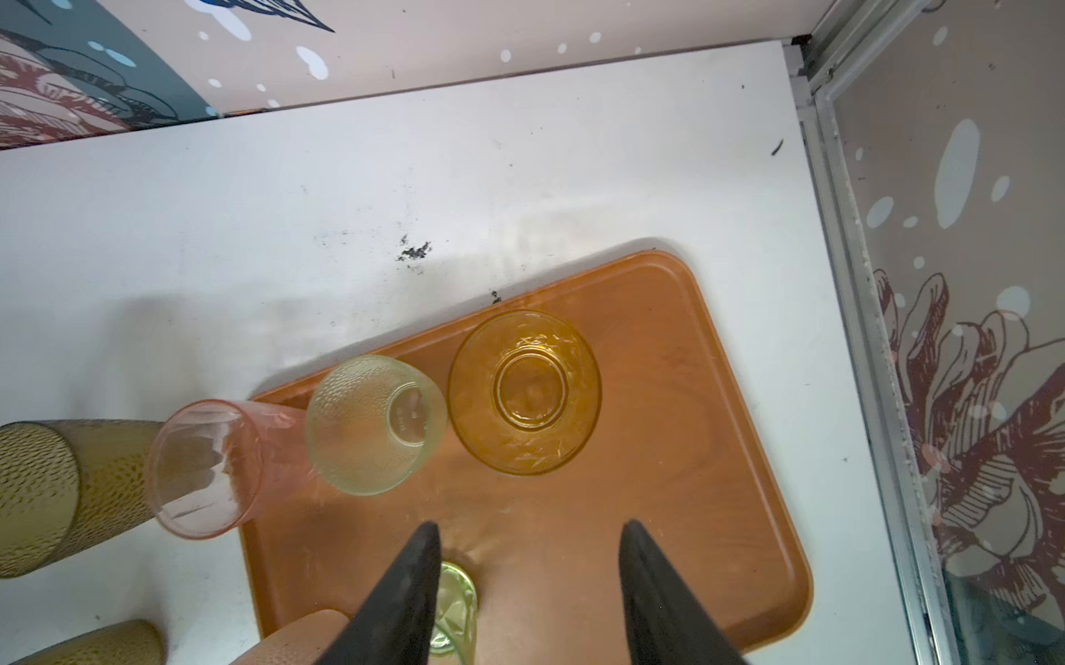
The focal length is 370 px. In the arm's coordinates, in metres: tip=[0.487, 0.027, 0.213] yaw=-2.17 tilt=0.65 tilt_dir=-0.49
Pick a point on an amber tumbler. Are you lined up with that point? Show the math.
Amber tumbler: pixel (127, 643)
Where the gripper would land, going straight down: (548, 445)
Offset right in the picture ≈ -0.291 m
Offset up in the picture ≈ -0.122 m
Picture right, in the arm's axes = (cos(yaw), sin(yaw)) = (cos(-2.17), sin(-2.17)) = (-0.564, -0.826)
Picture up, in the arm's axes = (-sin(yaw), cos(yaw)) = (0.826, -0.564)
Move = offset right · picture right + offset up · picture up = -0.291 · (-0.564, -0.826) + (-0.122) · (0.826, -0.564) = (0.063, 0.309) m
Goal = tip + move = (0.487, 0.027) + (0.063, 0.309) = (0.550, 0.336) m
Length of the move = √(0.063² + 0.309²) = 0.315 m
Lined up (within 0.02 m)? 0.315 ≥ 0.02, so no
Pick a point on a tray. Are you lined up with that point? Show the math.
Tray: pixel (671, 465)
Where the gripper would land, going straight down: (548, 445)
Offset right in the picture ≈ 0.090 m
Offset up in the picture ≈ -0.013 m
Picture right, in the arm's axes = (cos(yaw), sin(yaw)) = (cos(-2.17), sin(-2.17)) = (-0.564, -0.826)
Picture up, in the arm's axes = (-sin(yaw), cos(yaw)) = (0.826, -0.564)
Move = offset right · picture right + offset up · picture up = 0.090 · (-0.564, -0.826) + (-0.013) · (0.826, -0.564) = (-0.061, -0.067) m
Goal = tip + move = (0.487, 0.027) + (-0.061, -0.067) = (0.426, -0.040) m
Length of the move = √((-0.061)² + (-0.067)²) = 0.091 m
Lined up (within 0.02 m)? 0.091 ≥ 0.02, so no
